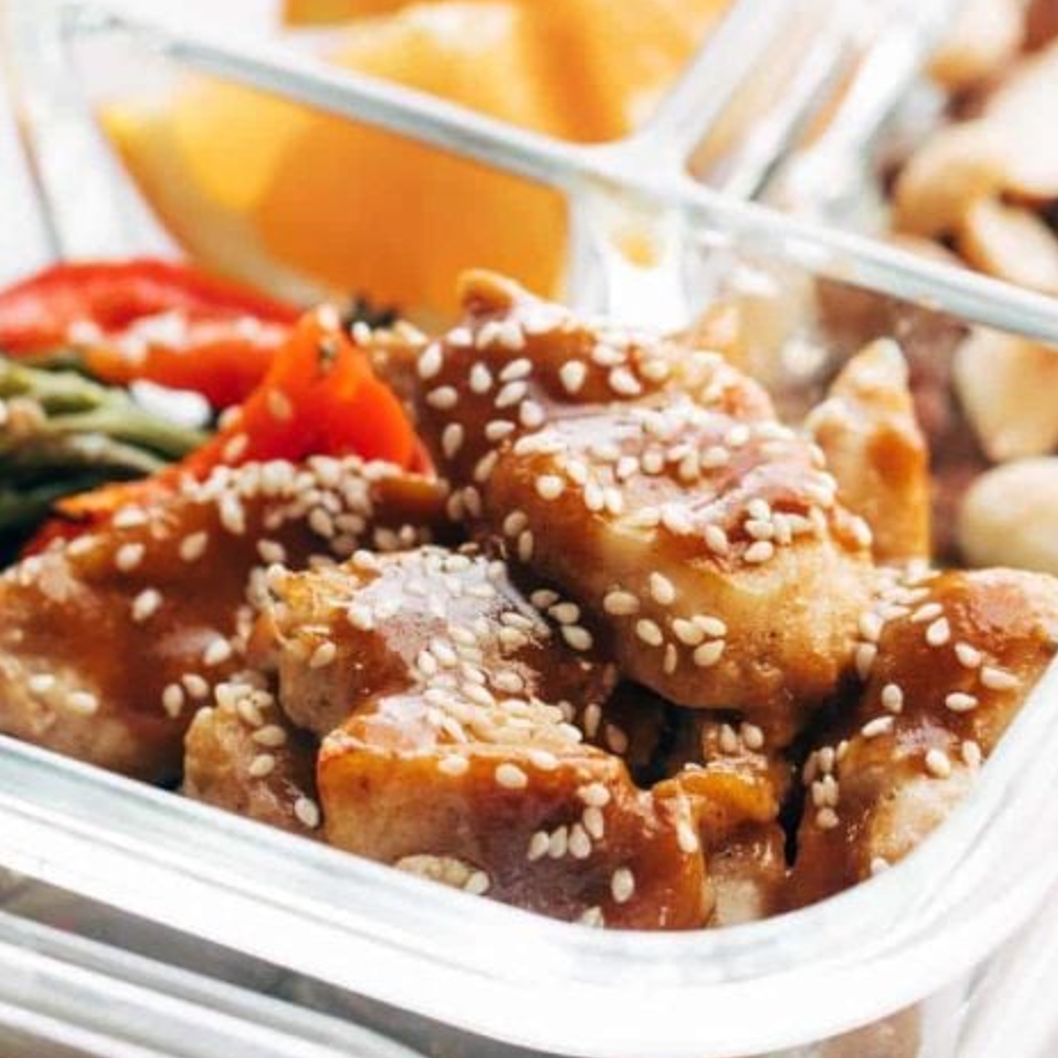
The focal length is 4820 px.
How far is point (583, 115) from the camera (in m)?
0.512
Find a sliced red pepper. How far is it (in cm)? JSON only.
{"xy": [277, 423], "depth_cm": 44.2}
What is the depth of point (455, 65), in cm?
50.1
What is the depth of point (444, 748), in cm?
39.4
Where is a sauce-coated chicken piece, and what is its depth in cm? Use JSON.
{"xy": [156, 604], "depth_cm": 42.9}
